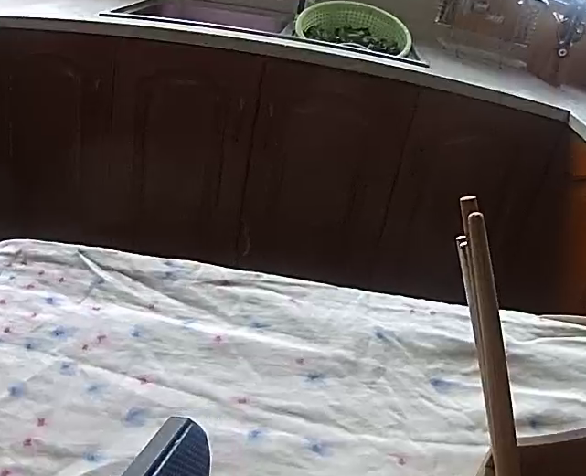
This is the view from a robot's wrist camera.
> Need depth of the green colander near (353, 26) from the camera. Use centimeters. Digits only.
147.3
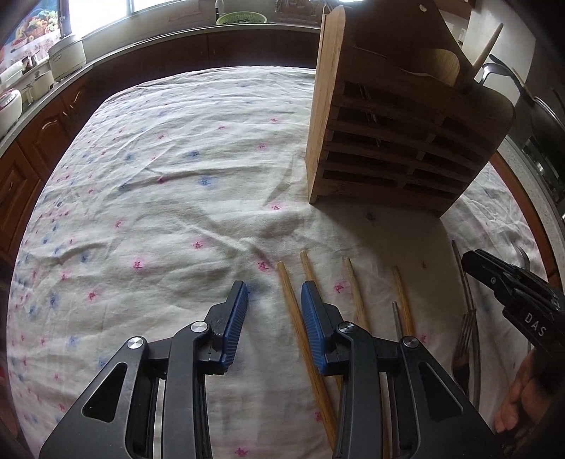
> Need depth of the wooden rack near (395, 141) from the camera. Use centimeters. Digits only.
11.0
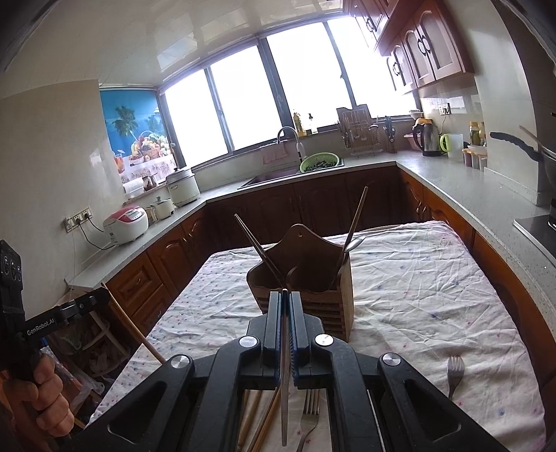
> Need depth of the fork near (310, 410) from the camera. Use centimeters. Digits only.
21.7
